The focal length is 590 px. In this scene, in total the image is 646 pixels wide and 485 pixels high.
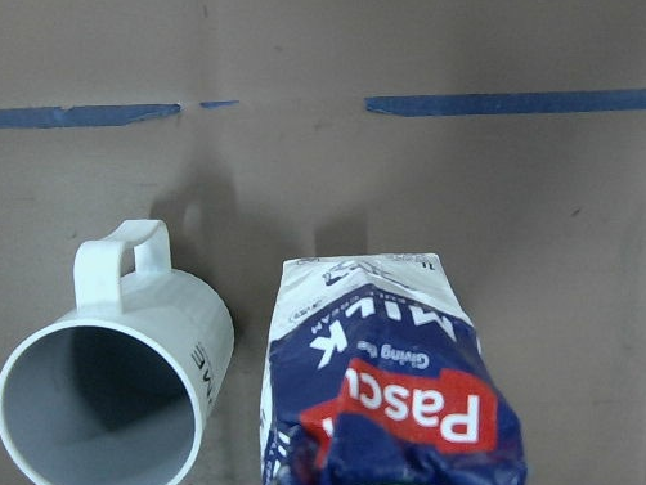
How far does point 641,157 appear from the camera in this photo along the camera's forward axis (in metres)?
0.30

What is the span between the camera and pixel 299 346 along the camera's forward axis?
16.5 centimetres

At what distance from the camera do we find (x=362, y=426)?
0.421ft

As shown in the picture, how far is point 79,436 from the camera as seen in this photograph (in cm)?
27.0

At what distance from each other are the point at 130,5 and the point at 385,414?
0.801 ft

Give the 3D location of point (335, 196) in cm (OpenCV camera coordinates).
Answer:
(0.6, -2.4, 31.0)

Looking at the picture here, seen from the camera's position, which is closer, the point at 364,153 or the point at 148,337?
the point at 148,337

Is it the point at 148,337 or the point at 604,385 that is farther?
the point at 604,385

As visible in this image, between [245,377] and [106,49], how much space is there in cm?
18.5

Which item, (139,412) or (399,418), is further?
(139,412)

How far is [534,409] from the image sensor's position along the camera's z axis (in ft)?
1.10

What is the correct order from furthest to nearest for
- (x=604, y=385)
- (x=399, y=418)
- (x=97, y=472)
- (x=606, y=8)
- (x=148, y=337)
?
(x=604, y=385), (x=606, y=8), (x=97, y=472), (x=148, y=337), (x=399, y=418)

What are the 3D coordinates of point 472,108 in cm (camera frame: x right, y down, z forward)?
(7.5, -6.7, 29.8)

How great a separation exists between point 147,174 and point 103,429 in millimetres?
127

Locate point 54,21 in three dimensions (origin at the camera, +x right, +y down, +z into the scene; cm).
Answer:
(-12.9, -10.6, 29.4)

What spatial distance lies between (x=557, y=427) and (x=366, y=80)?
8.84 inches

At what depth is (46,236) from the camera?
0.32 m

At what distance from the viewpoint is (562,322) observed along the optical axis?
0.32 m

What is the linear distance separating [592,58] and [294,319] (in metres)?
0.21

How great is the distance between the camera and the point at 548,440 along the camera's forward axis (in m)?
0.34

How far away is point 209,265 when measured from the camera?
0.32m

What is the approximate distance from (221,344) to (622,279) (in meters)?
0.21

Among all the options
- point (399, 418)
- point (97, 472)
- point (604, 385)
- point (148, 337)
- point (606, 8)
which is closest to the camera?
point (399, 418)
